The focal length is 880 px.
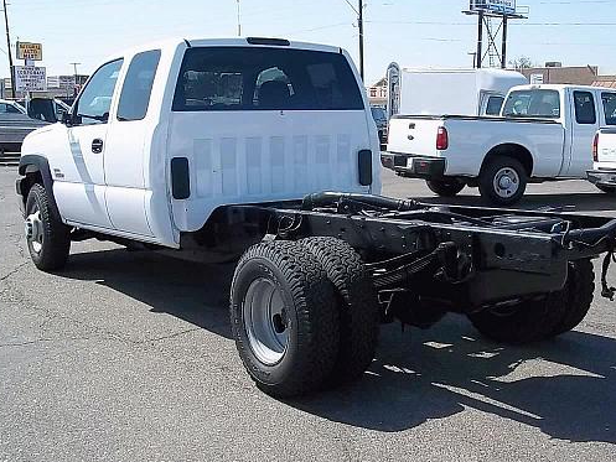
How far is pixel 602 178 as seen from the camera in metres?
12.5

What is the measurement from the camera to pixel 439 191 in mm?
16238

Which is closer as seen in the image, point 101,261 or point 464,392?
point 464,392

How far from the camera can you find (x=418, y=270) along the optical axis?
4.98 meters

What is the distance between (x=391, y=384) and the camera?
5.41 meters

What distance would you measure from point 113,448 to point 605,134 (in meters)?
10.1

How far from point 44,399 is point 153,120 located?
2242mm

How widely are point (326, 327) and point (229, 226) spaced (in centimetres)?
173

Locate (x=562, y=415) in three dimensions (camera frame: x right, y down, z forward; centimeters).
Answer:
(141, 103, 487)

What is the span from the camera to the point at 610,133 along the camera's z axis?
493 inches

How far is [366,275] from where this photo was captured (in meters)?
4.95

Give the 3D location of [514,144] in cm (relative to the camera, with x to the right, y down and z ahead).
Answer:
(349, -146, 1470)

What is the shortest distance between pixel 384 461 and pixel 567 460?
888mm

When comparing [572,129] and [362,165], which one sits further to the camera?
[572,129]

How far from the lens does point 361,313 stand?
491 centimetres

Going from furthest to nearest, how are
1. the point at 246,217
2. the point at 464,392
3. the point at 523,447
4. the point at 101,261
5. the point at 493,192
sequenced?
1. the point at 493,192
2. the point at 101,261
3. the point at 246,217
4. the point at 464,392
5. the point at 523,447

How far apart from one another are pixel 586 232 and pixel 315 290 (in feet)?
4.87

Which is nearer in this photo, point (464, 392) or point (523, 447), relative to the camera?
point (523, 447)

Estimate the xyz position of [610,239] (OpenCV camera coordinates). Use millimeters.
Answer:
(1568, 45, 4519)

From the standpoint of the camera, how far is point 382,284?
523 centimetres

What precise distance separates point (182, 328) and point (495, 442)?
301cm

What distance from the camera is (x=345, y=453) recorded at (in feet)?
14.4

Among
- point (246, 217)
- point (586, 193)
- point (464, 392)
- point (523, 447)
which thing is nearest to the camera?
point (523, 447)
